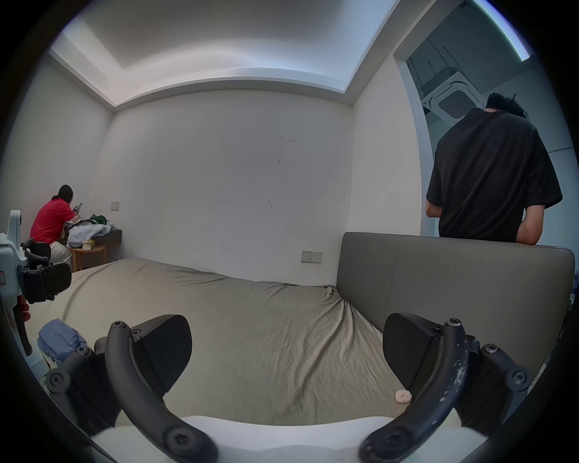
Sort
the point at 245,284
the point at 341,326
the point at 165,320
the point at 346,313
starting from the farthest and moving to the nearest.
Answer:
the point at 245,284 → the point at 346,313 → the point at 341,326 → the point at 165,320

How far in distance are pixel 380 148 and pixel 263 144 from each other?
966mm

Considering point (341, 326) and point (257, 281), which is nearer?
point (341, 326)

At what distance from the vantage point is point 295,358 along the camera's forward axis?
0.521 metres

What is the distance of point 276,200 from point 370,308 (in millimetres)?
1056

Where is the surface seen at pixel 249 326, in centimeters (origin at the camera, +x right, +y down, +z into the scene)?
(-18.6, 43.5, 70.0)

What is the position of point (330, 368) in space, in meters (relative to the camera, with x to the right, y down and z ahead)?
(0.144, 0.482, 0.469)

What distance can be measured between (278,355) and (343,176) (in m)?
1.425

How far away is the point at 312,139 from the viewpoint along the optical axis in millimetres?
1415

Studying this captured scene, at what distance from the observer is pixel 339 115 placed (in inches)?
56.41

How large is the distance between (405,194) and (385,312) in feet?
1.975

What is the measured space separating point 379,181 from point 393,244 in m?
0.494

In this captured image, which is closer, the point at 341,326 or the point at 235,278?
the point at 341,326

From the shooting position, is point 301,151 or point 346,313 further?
point 301,151

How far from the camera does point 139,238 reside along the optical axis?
1.288 m

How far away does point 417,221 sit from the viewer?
0.654 meters

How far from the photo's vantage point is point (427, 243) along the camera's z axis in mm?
506

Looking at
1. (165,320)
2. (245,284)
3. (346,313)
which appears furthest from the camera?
(245,284)

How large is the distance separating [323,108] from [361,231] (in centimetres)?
128.5

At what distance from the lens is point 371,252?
0.910 m

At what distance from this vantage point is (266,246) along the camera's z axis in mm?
1403

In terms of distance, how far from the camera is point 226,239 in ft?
4.504

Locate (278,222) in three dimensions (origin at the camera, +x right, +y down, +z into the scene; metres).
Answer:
(-0.094, -0.079, 1.407)
